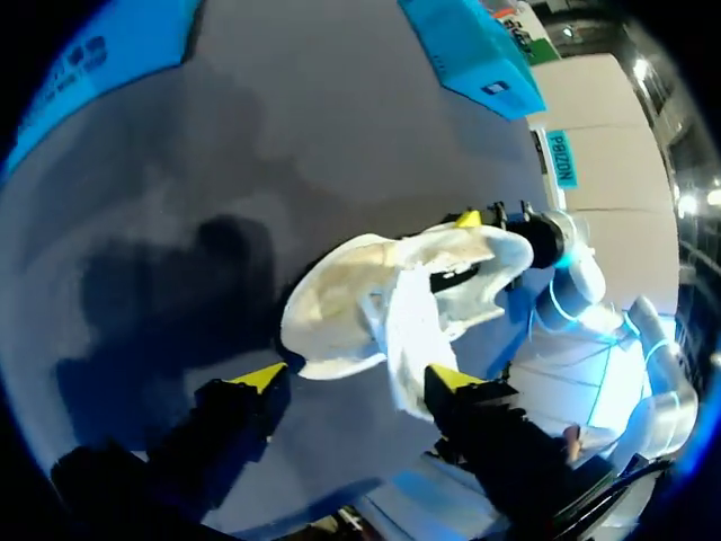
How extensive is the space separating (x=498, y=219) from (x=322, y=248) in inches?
9.77

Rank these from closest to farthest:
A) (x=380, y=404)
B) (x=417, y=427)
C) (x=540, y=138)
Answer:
1. (x=380, y=404)
2. (x=417, y=427)
3. (x=540, y=138)

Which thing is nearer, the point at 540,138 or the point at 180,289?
the point at 180,289

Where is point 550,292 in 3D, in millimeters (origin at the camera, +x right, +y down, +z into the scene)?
(385, 33, 365)

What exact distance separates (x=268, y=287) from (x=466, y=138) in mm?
408

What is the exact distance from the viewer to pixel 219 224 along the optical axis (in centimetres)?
17.0

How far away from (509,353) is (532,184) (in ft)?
1.717

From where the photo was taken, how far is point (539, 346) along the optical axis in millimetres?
1796

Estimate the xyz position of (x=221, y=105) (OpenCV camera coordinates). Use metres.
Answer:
(-0.128, -0.159, 0.151)

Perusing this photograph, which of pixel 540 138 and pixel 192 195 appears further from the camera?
pixel 540 138

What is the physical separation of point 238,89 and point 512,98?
21.59 inches

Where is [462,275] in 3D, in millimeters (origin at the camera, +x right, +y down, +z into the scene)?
(127, -1, 273)

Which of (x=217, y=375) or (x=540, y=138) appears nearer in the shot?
(x=217, y=375)

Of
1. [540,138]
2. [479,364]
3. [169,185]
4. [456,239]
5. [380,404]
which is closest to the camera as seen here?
[169,185]

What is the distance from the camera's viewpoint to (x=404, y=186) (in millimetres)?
272

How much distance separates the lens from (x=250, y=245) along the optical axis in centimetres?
18.6

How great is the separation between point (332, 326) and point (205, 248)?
0.400ft

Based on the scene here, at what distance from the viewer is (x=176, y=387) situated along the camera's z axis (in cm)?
15.1

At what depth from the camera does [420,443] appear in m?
0.333

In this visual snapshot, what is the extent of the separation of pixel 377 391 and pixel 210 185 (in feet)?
0.940

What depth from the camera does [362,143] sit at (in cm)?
23.5

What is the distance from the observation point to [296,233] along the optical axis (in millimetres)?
208

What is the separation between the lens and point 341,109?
21.8 cm
